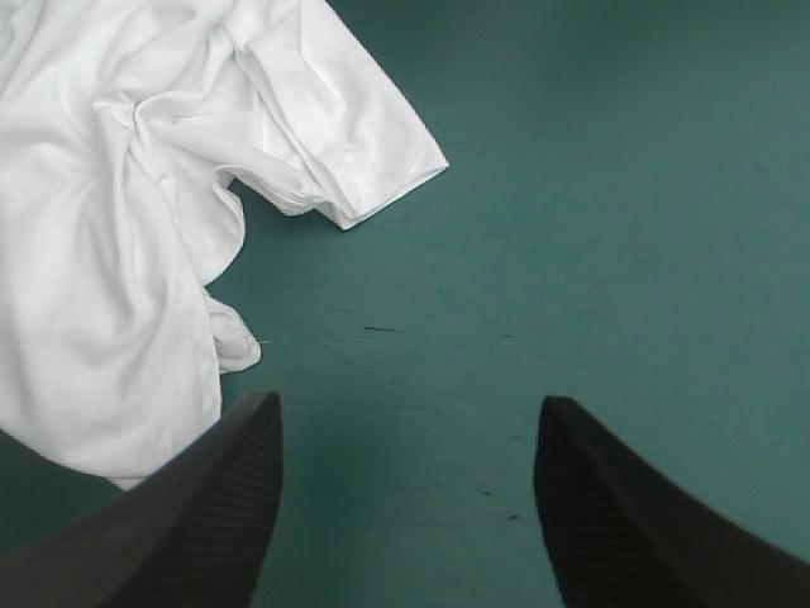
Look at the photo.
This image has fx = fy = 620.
### Is the T-shirt at x=127, y=190 less than 60 centimeters from where the fingers end? Reply YES or NO.
YES

